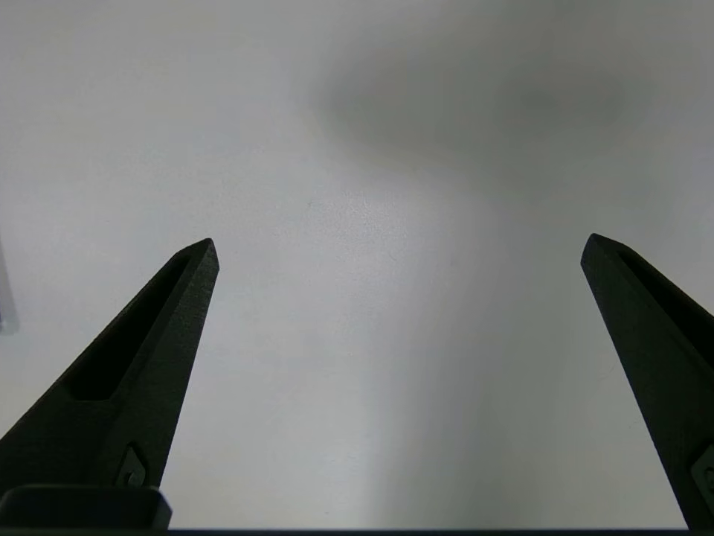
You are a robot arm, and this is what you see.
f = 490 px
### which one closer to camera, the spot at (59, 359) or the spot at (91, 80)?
the spot at (91, 80)

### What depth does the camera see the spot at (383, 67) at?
around 20 centimeters

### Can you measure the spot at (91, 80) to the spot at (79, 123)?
around 2 centimeters

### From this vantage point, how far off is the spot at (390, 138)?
around 21 centimeters

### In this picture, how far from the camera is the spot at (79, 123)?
around 22 centimeters

